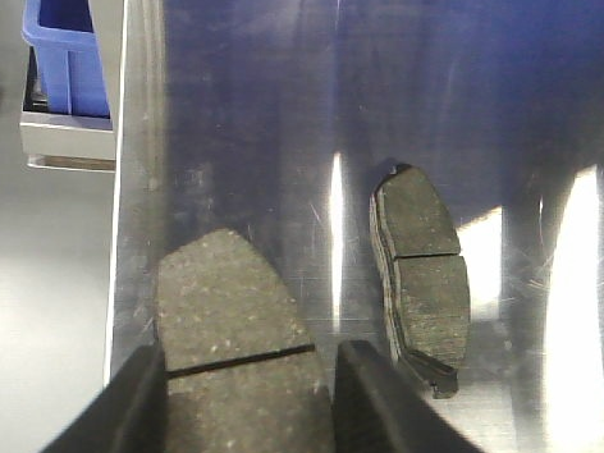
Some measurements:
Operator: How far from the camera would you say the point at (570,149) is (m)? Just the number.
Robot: 0.355
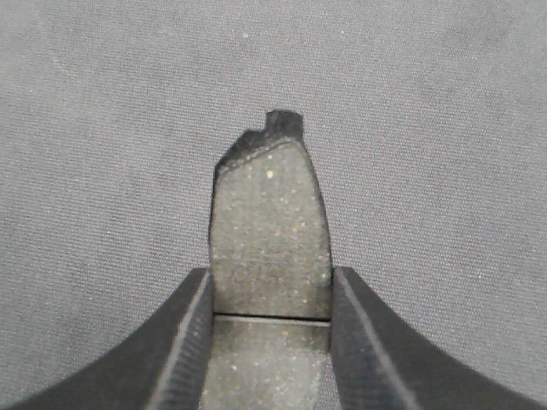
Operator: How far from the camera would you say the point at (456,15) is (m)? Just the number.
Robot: 0.331
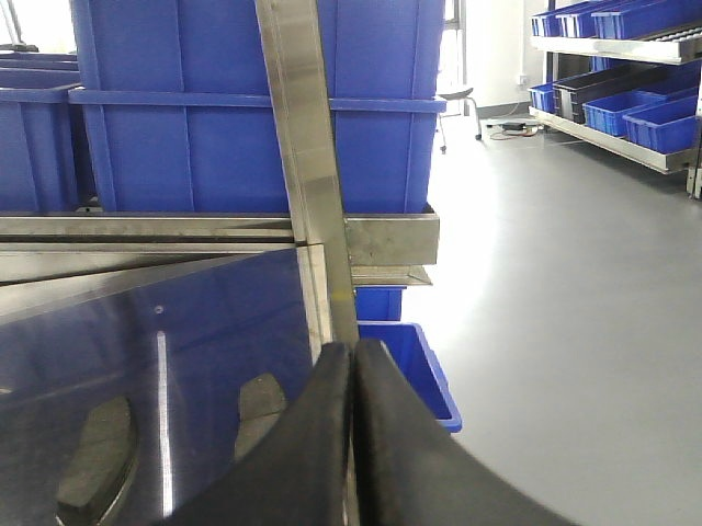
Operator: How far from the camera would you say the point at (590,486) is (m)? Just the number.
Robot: 1.467
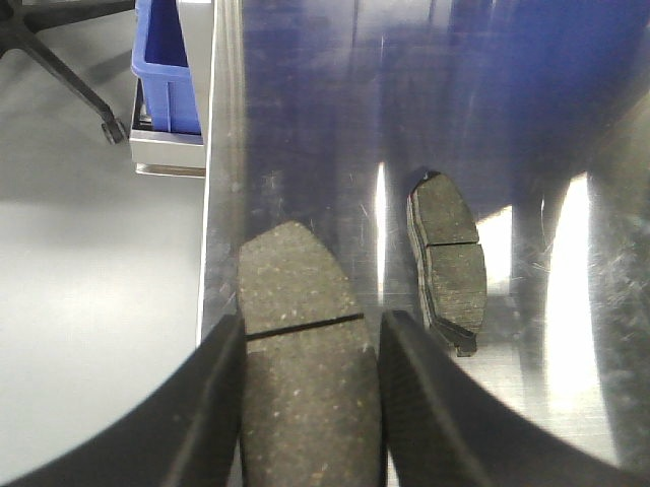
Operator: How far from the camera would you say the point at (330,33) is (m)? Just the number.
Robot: 0.371
